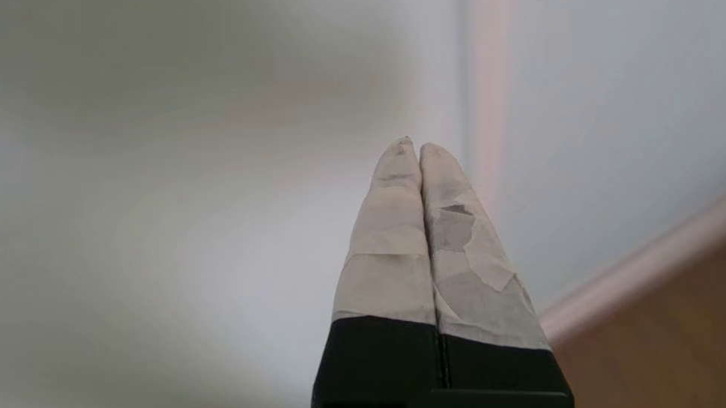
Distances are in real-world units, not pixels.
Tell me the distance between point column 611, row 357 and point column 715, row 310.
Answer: They're about 243 millimeters apart.
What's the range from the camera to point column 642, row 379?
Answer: It's about 929 millimeters away.
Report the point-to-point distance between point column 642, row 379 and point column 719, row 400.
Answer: 130 millimeters
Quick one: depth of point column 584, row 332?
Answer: Around 985 millimeters.
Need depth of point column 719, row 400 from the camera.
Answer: I'd say 887 millimeters.
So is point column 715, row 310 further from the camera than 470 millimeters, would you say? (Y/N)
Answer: Y.
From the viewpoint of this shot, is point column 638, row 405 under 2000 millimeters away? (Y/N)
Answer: Y.
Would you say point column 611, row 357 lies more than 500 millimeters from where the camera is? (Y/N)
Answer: Y.
